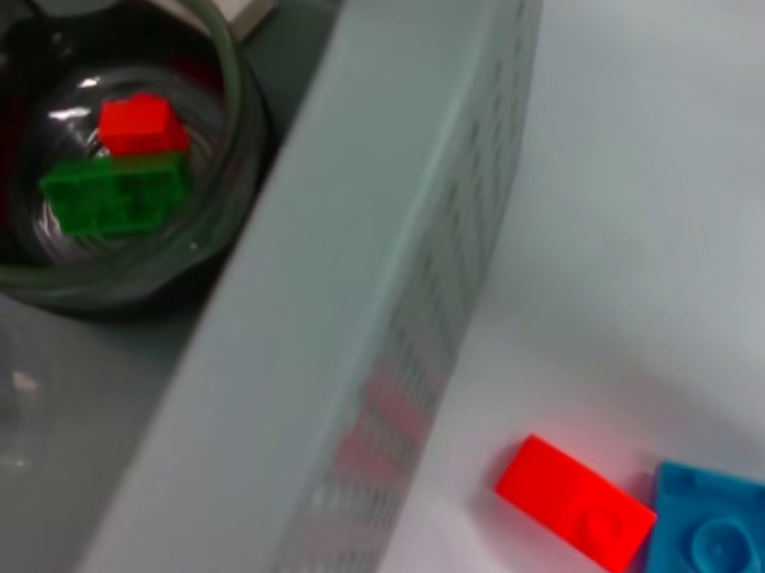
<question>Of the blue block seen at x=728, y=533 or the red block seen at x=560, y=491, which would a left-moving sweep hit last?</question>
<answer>the red block</answer>
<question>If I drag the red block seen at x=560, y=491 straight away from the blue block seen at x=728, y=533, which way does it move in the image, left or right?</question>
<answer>left</answer>
